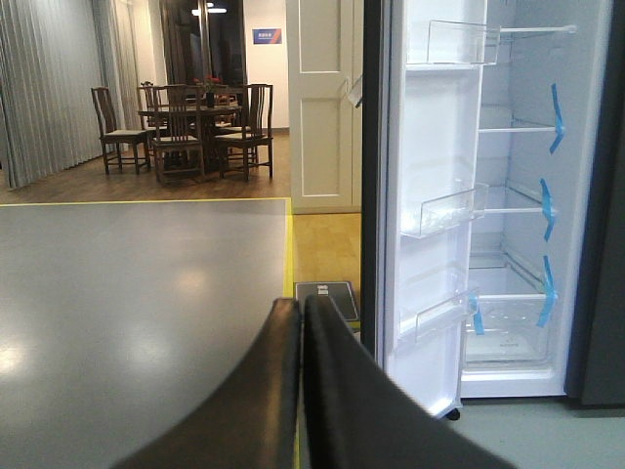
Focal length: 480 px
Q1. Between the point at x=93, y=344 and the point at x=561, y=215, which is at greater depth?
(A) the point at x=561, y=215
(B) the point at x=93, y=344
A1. B

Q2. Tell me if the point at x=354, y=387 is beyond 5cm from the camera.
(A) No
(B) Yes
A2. B

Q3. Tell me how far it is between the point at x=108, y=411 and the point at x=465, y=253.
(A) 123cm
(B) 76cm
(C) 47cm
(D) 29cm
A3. A

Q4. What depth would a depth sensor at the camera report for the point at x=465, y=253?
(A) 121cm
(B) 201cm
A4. A

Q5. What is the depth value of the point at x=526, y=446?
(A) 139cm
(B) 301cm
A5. A

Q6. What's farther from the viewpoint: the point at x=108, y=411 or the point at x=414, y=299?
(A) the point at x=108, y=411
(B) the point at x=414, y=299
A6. A

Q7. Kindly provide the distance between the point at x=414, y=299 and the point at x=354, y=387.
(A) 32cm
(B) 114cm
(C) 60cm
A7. B

